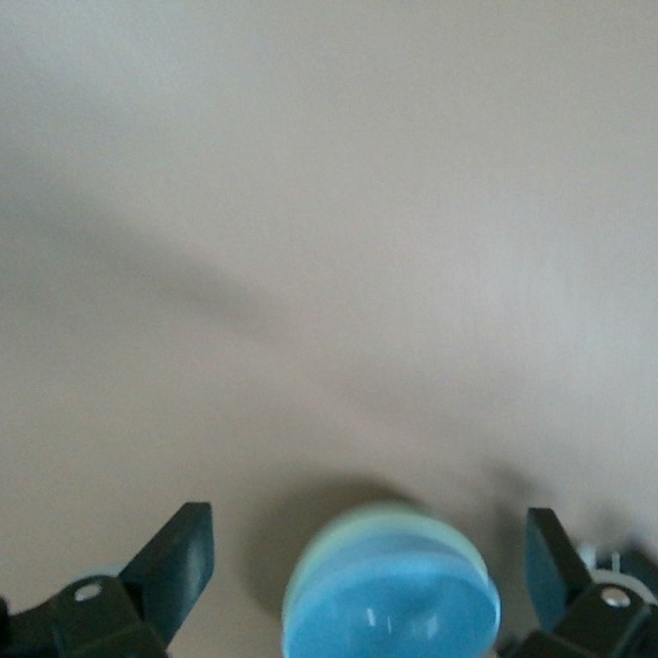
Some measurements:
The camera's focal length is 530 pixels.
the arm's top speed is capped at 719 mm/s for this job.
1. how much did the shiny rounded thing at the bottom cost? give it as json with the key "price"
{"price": "can't tell from the photo"}
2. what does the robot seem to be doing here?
probably picking up a rounded item
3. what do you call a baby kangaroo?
a joey
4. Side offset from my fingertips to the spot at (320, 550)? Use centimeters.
3.8 cm left
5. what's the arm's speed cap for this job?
719 mm/s
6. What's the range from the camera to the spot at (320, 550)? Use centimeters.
Approx. 30.5 cm
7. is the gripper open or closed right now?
the gripper is open.
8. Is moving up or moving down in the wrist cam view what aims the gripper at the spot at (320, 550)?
Down
